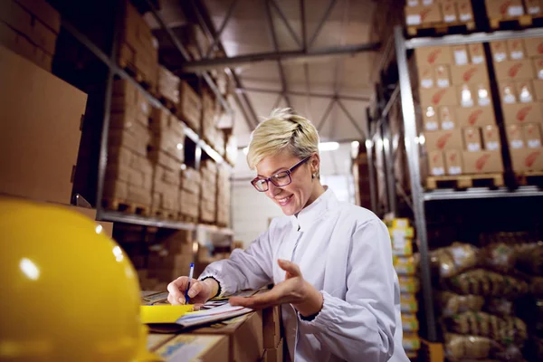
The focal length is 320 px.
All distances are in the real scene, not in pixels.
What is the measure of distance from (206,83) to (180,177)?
2.71m

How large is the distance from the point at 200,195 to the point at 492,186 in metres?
4.54

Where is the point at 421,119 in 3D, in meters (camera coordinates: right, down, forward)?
(1.68, -0.69, 3.57)

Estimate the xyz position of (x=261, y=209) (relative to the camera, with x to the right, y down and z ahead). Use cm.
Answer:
(-48, 144, 1606)

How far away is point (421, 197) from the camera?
3461 millimetres

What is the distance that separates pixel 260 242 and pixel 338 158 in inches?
509

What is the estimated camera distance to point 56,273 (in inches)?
19.0

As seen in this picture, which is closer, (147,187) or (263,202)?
(147,187)

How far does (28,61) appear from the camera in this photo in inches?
42.1

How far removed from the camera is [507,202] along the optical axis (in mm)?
4242

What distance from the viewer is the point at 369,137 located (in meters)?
6.73

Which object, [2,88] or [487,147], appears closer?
[2,88]

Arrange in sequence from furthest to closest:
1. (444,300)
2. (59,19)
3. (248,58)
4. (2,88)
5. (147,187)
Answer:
(248,58) → (147,187) → (444,300) → (59,19) → (2,88)

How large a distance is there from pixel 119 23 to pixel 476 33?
13.9ft

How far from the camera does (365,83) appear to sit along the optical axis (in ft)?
29.5

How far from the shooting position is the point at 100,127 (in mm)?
3500

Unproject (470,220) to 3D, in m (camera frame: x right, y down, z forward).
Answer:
(2.75, 0.54, 4.40)

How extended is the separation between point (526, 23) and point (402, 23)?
4.32 ft

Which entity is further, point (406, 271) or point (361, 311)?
point (406, 271)

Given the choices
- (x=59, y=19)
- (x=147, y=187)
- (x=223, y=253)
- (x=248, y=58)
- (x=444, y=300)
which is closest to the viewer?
(x=59, y=19)

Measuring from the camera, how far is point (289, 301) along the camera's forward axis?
0.92m

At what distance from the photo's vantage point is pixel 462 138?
3441 millimetres

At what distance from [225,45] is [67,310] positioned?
836 centimetres
